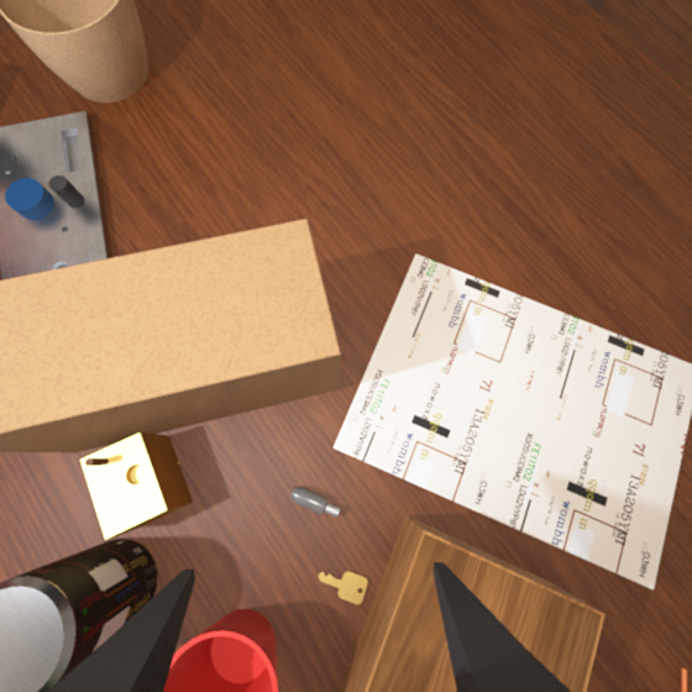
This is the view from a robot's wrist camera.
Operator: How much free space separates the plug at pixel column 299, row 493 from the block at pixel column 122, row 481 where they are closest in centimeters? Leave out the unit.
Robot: 8.4
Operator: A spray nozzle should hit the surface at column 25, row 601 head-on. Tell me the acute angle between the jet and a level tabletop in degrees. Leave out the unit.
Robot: 90
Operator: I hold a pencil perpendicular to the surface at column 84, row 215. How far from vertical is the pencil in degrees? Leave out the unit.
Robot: 0
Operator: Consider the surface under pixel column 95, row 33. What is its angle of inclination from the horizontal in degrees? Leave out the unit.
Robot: 88
